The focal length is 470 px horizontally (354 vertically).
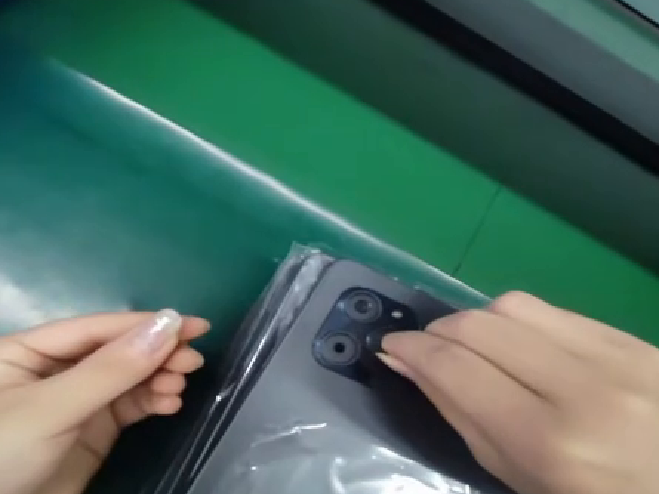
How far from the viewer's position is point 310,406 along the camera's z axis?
16.8cm

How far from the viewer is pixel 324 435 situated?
16.5 cm

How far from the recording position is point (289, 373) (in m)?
0.17

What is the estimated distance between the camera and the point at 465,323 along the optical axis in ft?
0.50

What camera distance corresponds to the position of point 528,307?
159 millimetres

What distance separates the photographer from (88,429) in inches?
6.57

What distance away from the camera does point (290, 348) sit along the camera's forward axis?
6.88 inches

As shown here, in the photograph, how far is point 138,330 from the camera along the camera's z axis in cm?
15.2
